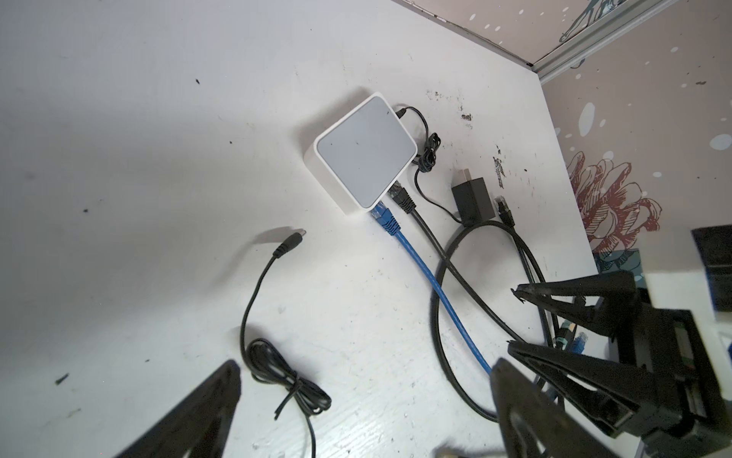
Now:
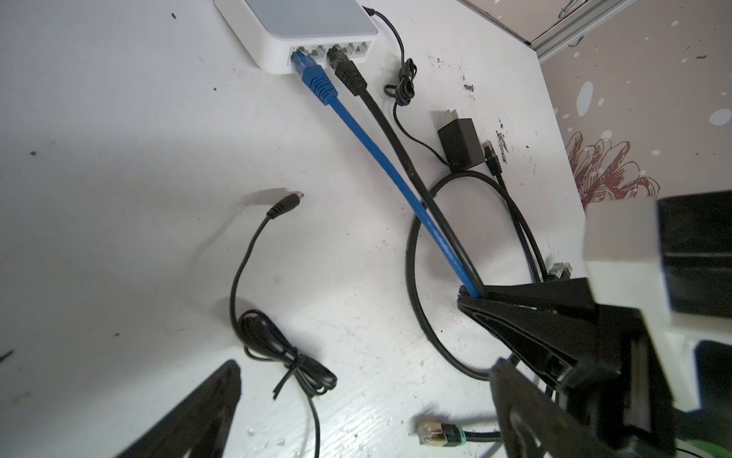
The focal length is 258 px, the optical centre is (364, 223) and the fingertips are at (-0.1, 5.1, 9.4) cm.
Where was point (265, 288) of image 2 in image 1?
[270, 317]
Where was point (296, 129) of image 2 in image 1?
[300, 172]
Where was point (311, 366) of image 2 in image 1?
[308, 388]
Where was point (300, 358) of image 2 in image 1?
[299, 382]
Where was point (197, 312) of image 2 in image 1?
[211, 340]
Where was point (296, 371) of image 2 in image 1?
[295, 394]
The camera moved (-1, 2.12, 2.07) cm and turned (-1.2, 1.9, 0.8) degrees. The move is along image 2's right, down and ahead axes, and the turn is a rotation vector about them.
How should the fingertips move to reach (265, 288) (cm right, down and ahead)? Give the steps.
Match in image 1: (270, 317)
Lens distortion: small
Corrected for the turn = (270, 317) rotated by (1.2, -1.9, -0.8) degrees = (262, 313)
Disparity in y = 313 - 288 = 25 px
Pixels from centre = 313 - 223 = 90 px
Depth = (focal length * move down - pixels from centre * move ahead) / disparity = (258 * 2.12 - 90 * 2.07) / 25 = (546.96 - 186.3) / 25 = 360.66 / 25 = 14.4 cm
Right of the camera ≈ -5.5 cm
Down from the camera ≈ 3.4 cm
Offset = (right, down, depth) - fingertips = (-5.5, 3.4, 14.4) - (-0.1, 5.1, 9.4) = (-5.4, -1.7, 5.0) cm
Between the fingers? no
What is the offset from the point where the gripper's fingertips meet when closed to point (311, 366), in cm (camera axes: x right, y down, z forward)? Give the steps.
Match in image 1: (308, 388)
Lens distortion: small, but non-square pixels can throw off triangulation
Depth by eye ≈ 14.3 cm
Right of the camera ≈ -2.9 cm
Down from the camera ≈ 7.4 cm
Offset = (right, down, depth) - fingertips = (-2.9, 7.4, 14.3) - (-0.1, 5.1, 9.4) = (-2.8, 2.3, 4.9) cm
Between the fingers? no
